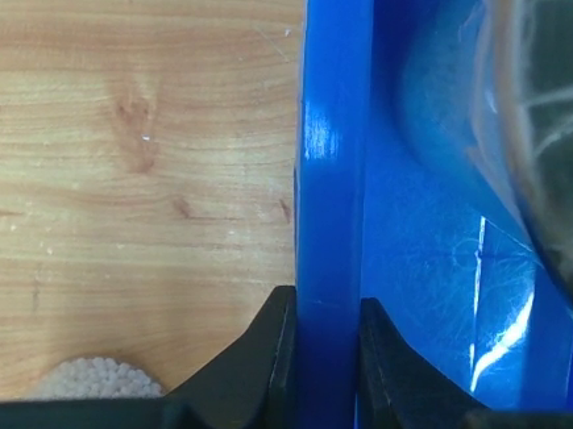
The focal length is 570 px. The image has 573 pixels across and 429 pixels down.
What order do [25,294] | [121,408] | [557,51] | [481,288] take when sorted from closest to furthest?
[121,408] → [557,51] → [481,288] → [25,294]

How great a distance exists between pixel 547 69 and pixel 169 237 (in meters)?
0.15

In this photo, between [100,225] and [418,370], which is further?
[100,225]

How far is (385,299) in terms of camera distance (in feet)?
0.65

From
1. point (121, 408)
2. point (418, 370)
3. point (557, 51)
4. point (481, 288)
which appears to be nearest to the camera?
point (121, 408)

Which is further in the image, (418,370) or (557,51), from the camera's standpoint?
(418,370)

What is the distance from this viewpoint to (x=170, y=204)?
0.665ft

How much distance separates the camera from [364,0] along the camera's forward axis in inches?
4.08

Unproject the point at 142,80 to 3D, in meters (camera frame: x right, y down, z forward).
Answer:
(-0.047, -0.044, 0.196)

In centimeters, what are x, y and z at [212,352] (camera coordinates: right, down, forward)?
(-2.7, 5.1, 21.2)

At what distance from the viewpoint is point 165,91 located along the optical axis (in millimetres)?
196

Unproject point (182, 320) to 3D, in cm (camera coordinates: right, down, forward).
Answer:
(-3.8, 3.9, 21.0)

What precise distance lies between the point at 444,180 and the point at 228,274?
3.24 inches

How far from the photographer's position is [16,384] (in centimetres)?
22.2

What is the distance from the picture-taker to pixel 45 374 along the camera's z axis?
219 mm

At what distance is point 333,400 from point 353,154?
4.8 centimetres

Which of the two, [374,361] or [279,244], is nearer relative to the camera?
[374,361]

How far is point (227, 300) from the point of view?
207 millimetres

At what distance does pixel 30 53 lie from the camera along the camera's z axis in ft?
0.65

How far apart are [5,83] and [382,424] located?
0.604ft

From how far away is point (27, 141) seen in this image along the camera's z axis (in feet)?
0.67

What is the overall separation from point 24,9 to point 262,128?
0.285 feet

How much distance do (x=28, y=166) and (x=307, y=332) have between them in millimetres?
139
